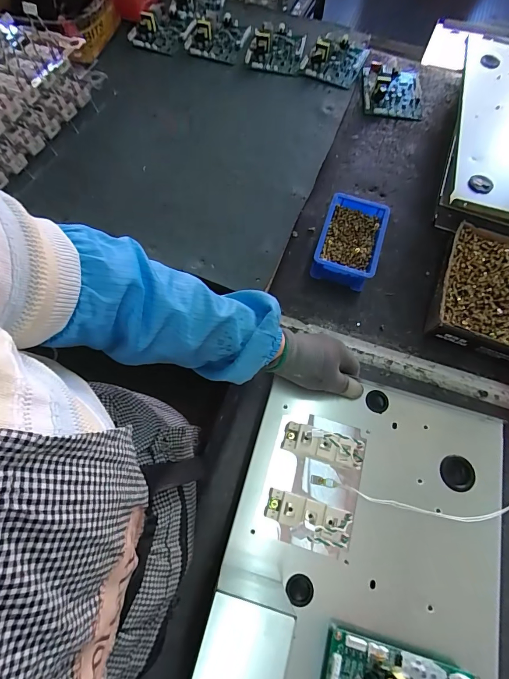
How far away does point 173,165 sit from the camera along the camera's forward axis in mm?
716

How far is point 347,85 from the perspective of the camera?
0.806 meters

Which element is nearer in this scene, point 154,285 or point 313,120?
point 154,285

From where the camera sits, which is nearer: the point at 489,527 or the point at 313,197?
the point at 489,527

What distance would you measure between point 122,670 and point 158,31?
1.150 meters

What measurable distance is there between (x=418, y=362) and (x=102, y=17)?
3.277 feet

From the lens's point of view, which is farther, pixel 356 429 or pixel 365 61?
pixel 365 61

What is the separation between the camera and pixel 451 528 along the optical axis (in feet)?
1.378

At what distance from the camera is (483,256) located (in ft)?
1.950

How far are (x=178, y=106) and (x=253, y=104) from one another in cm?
16.4

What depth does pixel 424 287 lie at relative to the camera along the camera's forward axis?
611 millimetres

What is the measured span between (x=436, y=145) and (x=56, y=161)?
2.584 feet

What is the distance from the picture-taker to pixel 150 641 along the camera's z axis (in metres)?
0.325

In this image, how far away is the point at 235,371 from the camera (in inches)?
15.77

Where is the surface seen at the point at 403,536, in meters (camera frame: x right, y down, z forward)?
(0.175, 0.231, 0.415)

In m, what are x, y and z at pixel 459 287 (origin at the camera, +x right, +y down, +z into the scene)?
(0.338, -0.085, 0.582)

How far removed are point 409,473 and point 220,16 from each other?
42.37 inches

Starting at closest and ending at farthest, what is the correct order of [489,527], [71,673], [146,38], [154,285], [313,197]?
1. [71,673]
2. [154,285]
3. [489,527]
4. [313,197]
5. [146,38]

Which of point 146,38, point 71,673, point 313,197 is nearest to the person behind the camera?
point 71,673

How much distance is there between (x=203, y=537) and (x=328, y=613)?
0.168 m

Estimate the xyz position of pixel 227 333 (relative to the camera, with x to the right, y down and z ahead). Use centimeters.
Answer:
(-2.9, -0.6, 37.9)

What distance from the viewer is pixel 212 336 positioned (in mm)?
369

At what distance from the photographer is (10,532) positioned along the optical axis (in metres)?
0.157
